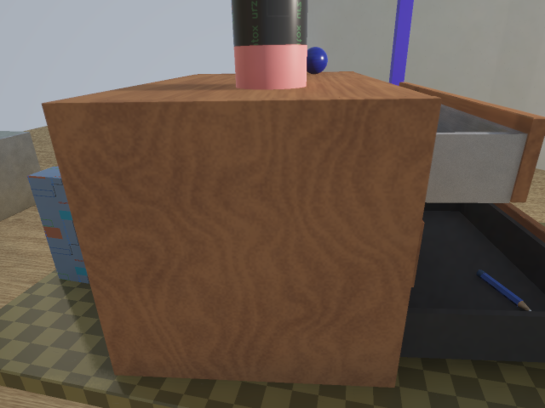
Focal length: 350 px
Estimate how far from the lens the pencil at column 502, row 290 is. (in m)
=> 0.46
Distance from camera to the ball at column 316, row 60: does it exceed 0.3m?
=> yes
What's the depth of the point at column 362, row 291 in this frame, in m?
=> 0.32
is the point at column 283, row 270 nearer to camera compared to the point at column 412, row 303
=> yes
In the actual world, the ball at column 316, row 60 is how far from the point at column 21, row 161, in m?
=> 2.49
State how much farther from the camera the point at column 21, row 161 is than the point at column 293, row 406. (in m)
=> 1.99
